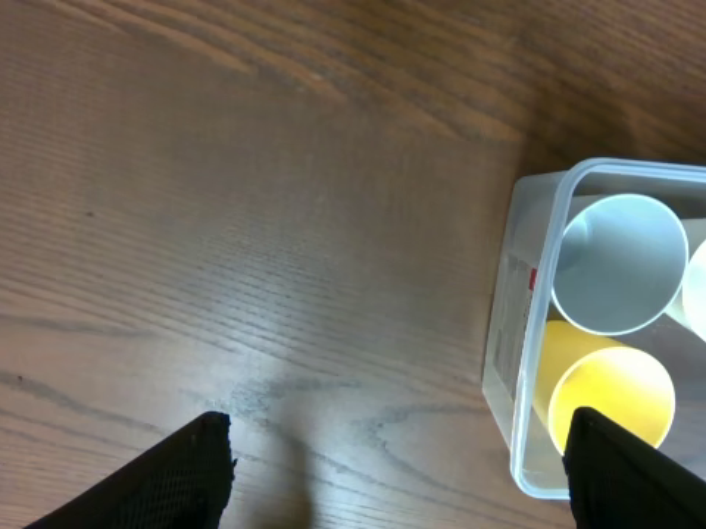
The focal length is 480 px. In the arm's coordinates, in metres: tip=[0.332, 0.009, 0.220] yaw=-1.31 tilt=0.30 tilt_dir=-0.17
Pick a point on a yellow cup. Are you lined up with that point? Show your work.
Yellow cup: pixel (599, 373)
Spot straight below the gripper: (343, 251)
Error right in the image ≈ 0.143 m
Error up in the image ≈ -0.059 m
Image right, in the arm's axes = (cos(yaw), sin(yaw)) = (cos(-1.31), sin(-1.31)) = (0.258, -0.966)
Image up, in the arm's axes = (-sin(yaw), cos(yaw)) = (0.966, 0.258)
Move = error right × image right + error up × image up = 0.143 × (0.258, -0.966) + (-0.059) × (0.966, 0.258) = (-0.020, -0.153) m
New position = tip + move = (0.332, 0.009) + (-0.020, -0.153) = (0.312, -0.144) m
Length of the move = √((-0.020)² + (-0.153)²) = 0.154 m
Lined up (within 0.02 m)? 0.154 ≥ 0.02, so no
